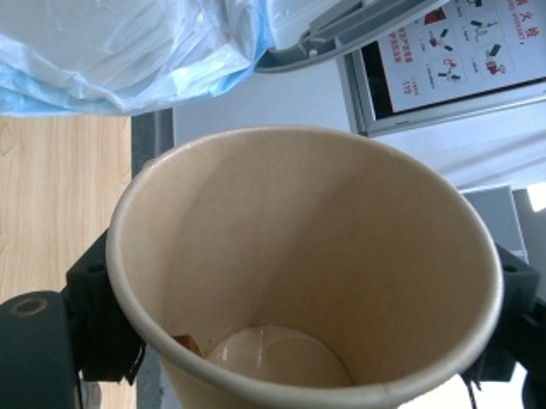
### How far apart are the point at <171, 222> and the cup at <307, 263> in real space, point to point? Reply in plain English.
Roughly 6.1 cm in a straight line.

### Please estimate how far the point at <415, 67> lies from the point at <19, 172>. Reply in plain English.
Best guess: 139.7 cm.

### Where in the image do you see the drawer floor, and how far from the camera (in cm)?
The camera can't see the drawer floor from here.

